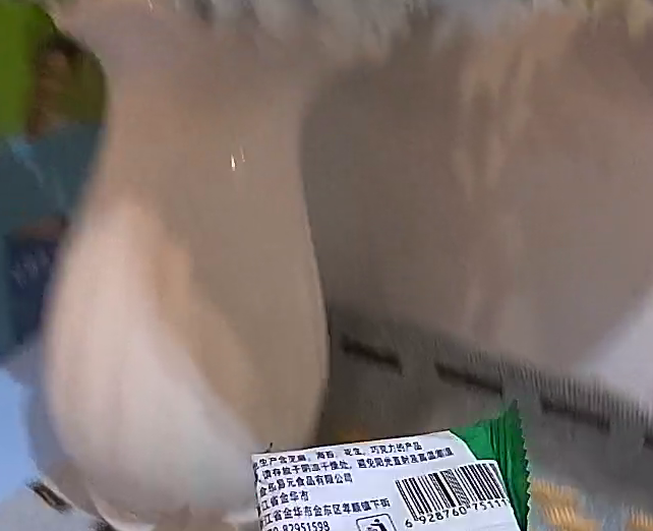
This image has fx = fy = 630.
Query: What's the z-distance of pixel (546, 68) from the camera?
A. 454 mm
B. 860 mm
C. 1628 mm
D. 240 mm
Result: D.
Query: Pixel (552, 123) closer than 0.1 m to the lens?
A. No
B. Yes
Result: A.
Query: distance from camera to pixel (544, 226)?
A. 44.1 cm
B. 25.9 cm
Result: B.
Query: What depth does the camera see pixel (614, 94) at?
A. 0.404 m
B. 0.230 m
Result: B.
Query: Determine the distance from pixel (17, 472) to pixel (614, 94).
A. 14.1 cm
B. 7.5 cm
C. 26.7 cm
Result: C.
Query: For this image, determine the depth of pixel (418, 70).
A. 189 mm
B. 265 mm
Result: B.
